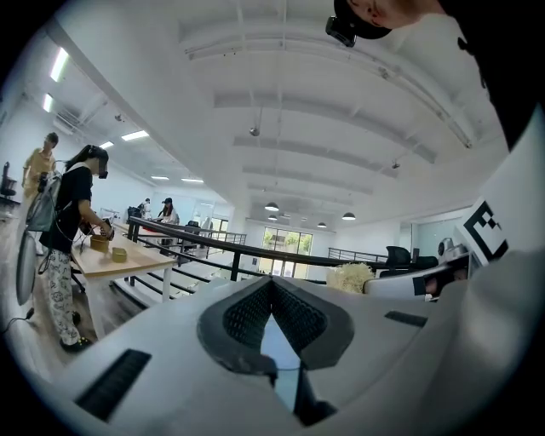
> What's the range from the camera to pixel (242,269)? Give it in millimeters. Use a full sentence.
The depth of pixel (242,269) is 1105 millimeters.
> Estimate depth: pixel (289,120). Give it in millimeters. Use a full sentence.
Pixel (289,120) sits 2553 millimeters from the camera.
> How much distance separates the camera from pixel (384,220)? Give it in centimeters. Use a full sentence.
Pixel (384,220) is at a depth of 422.5 centimeters.
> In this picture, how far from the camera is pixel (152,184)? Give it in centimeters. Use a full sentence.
Pixel (152,184) is at a depth of 492.4 centimeters.
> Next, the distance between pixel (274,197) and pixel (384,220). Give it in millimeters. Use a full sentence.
Measured point to point, pixel (274,197) and pixel (384,220) are 5230 millimeters apart.
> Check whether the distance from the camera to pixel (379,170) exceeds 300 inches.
no
